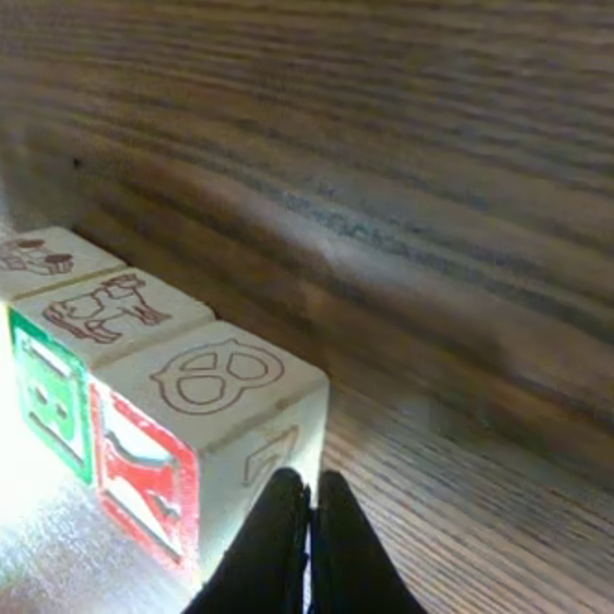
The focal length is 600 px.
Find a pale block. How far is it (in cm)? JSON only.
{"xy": [209, 404], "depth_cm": 9.7}
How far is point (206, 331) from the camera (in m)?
0.117
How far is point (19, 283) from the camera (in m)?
0.126
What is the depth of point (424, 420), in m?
0.097
